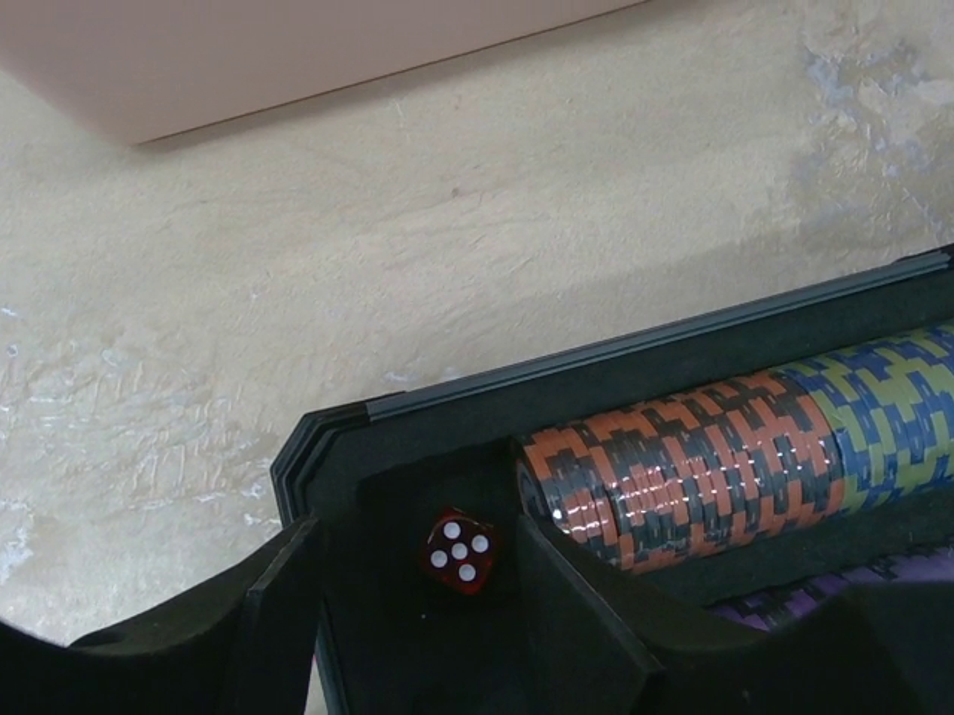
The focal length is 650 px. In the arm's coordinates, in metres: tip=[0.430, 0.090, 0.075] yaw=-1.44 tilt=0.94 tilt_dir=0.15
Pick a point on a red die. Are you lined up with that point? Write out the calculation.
Red die: at (461, 544)
Where the gripper would land if lowered vertically: (423, 522)
Error right in the image: about 0.009 m
Error up in the image: about -0.005 m
Image right, in the arm's axes = (cos(yaw), sin(yaw)) = (cos(-1.44), sin(-1.44)) = (0.130, -0.991)
Image up, in the arm's axes = (-sin(yaw), cos(yaw)) = (0.991, 0.130)
Move = error right * image right + error up * image up = 0.009 * (0.130, -0.991) + (-0.005) * (0.991, 0.130) = (-0.004, -0.010) m
New position = tip + move = (0.430, 0.090) + (-0.004, -0.010) = (0.426, 0.080) m
Length of the move = sqrt((-0.004)^2 + (-0.010)^2) = 0.011 m
Lined up (within 0.02 m)? 0.011 < 0.02, so yes
